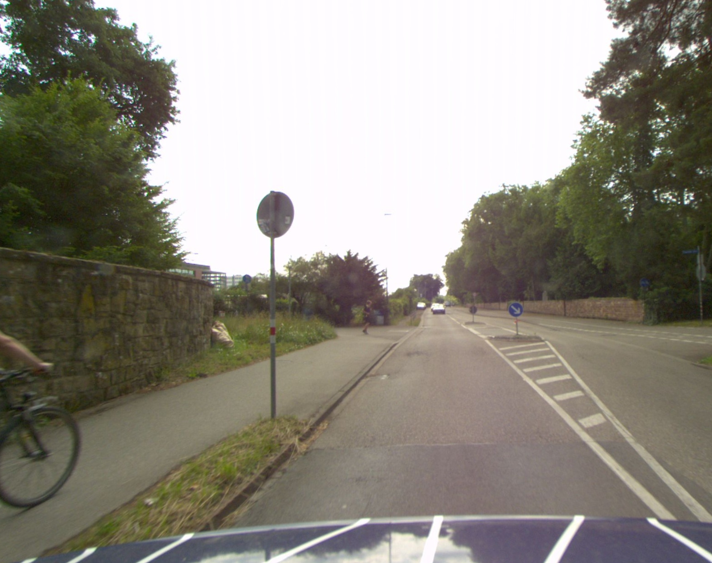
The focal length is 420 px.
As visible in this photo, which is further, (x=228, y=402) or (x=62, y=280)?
(x=228, y=402)

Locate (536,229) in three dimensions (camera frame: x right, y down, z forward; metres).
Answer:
(20.81, -6.04, 45.10)

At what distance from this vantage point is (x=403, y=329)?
2660 cm

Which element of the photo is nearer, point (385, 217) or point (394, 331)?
point (394, 331)

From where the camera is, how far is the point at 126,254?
536 inches

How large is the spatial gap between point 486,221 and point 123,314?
71.8m

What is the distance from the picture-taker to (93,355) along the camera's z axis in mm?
6556

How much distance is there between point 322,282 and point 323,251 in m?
2.26

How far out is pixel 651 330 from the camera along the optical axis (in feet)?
66.4

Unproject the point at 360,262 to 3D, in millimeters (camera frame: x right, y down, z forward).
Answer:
(538, -1206, 28128)

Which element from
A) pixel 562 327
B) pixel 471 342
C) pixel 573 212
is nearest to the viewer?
pixel 471 342

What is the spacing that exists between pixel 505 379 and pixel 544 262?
3790 cm

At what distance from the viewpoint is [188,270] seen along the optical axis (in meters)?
19.7

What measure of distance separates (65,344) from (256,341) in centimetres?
858

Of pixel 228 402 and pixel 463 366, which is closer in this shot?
pixel 228 402

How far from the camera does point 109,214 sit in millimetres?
15664

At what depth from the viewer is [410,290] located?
57299mm

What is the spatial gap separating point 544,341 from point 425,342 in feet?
16.9

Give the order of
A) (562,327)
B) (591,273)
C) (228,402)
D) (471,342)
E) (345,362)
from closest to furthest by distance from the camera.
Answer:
(228,402), (345,362), (471,342), (562,327), (591,273)

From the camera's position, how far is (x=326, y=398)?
24.2 ft

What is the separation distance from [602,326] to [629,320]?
2.17 m

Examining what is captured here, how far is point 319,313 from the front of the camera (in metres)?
28.7

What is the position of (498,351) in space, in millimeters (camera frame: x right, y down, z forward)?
(4647, 2265, 12765)
